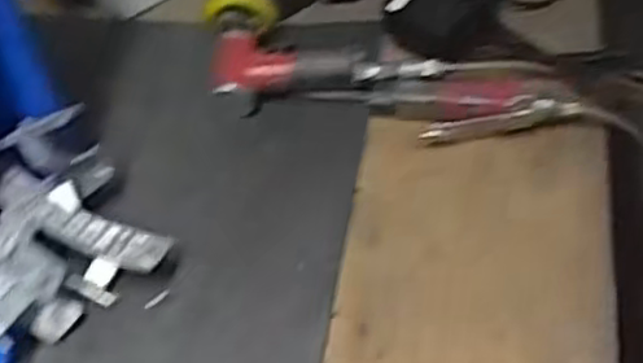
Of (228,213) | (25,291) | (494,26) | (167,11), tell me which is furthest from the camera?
(167,11)

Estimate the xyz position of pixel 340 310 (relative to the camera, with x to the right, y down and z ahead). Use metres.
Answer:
(0.014, 0.093, 0.649)

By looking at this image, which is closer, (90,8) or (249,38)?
(249,38)

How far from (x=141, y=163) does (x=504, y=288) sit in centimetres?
32.2

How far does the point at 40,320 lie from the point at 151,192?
148mm

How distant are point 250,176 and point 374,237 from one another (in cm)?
11.7

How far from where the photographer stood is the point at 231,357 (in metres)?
0.64

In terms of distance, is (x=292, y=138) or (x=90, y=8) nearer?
(x=292, y=138)

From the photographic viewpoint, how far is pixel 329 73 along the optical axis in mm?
794

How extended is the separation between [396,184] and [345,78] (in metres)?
0.12

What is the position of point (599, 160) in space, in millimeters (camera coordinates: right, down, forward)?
(220, -17, 717)

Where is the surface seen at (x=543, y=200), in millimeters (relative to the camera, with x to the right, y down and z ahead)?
(174, 15, 707)

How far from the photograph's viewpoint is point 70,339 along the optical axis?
0.66 meters

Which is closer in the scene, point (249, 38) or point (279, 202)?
point (279, 202)

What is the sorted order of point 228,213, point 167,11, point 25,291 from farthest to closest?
point 167,11 > point 228,213 > point 25,291

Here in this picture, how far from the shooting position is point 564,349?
0.60m

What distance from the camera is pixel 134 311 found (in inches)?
26.52

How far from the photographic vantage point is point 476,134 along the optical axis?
2.433 feet

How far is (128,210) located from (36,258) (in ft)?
0.35

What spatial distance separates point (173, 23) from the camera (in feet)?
3.01

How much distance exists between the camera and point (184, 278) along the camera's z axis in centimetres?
69.2

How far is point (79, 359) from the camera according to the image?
0.65 m

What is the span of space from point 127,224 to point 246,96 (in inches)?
6.91
